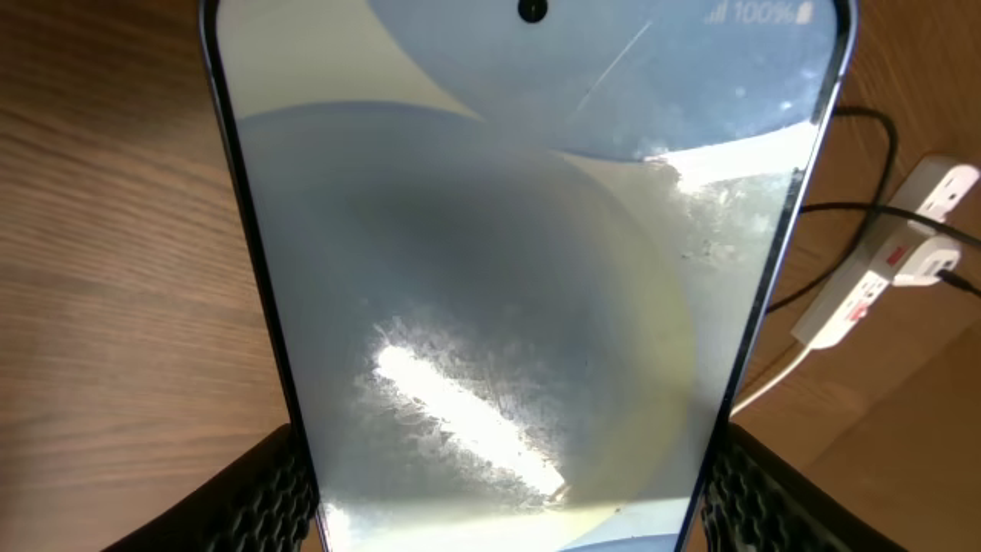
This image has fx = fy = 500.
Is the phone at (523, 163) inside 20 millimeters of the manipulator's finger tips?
nope
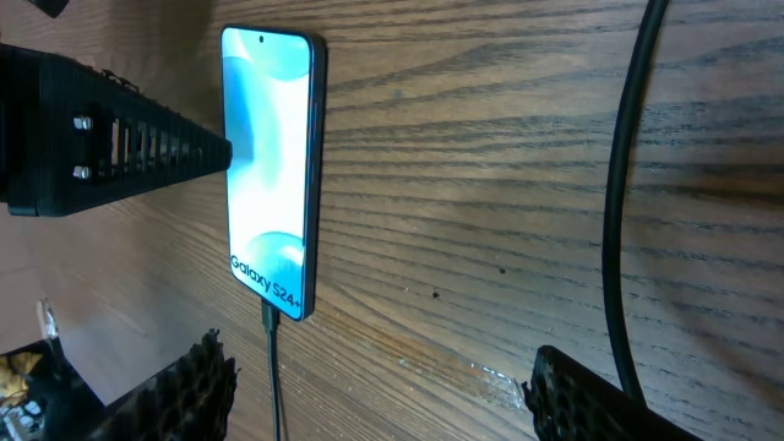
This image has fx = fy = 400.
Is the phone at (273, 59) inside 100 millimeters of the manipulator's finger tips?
nope
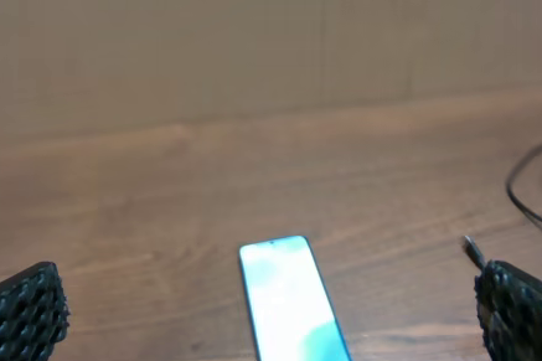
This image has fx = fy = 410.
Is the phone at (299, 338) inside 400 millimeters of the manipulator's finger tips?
yep
